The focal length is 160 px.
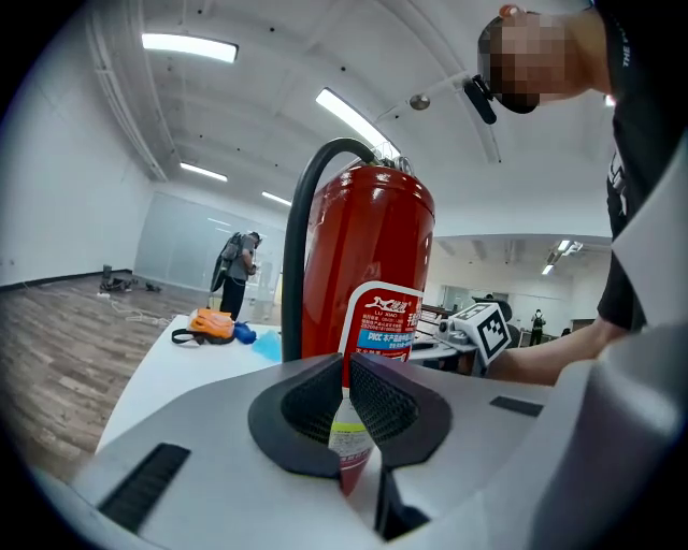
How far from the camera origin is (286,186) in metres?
4.240

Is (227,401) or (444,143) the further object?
(444,143)

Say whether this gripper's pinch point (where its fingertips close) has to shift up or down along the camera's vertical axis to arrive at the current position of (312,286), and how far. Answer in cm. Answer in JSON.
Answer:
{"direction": "up", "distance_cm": 4.3}

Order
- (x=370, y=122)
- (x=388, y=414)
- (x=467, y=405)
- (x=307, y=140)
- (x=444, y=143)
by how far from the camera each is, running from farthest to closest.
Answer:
1. (x=307, y=140)
2. (x=444, y=143)
3. (x=370, y=122)
4. (x=388, y=414)
5. (x=467, y=405)

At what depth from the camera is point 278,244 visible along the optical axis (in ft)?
15.804

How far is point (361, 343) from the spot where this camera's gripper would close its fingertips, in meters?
0.014

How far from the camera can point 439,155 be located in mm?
2251

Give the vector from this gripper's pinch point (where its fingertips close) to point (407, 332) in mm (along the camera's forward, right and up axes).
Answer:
(21, 46, 2)

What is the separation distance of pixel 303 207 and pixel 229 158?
201.59 inches

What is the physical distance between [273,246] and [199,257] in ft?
6.937

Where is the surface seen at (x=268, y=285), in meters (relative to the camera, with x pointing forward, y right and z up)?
(4.581, -2.302, -0.342)

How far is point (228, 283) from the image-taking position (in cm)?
197.3

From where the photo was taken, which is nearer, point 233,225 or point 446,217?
point 446,217

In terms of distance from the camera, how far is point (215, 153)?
2.860 m

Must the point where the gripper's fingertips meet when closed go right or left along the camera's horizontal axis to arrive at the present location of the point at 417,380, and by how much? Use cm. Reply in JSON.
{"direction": "right", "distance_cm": 2.6}

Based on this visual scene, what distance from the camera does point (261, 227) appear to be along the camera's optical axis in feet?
14.641

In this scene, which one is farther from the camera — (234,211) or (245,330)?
(234,211)

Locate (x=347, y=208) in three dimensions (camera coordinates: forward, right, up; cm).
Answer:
(13.2, 0.2, 5.5)

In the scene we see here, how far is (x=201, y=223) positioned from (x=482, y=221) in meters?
6.073

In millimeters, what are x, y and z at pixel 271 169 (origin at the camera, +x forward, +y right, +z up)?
(3586, -1919, 2725)

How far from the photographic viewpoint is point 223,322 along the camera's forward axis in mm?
495

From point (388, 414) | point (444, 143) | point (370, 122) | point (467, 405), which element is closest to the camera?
point (467, 405)

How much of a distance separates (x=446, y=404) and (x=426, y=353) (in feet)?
0.584

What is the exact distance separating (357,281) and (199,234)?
5144 millimetres

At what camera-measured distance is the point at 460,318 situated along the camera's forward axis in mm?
225

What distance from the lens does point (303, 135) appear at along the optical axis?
2555mm

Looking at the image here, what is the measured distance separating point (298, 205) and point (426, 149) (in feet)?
10.965
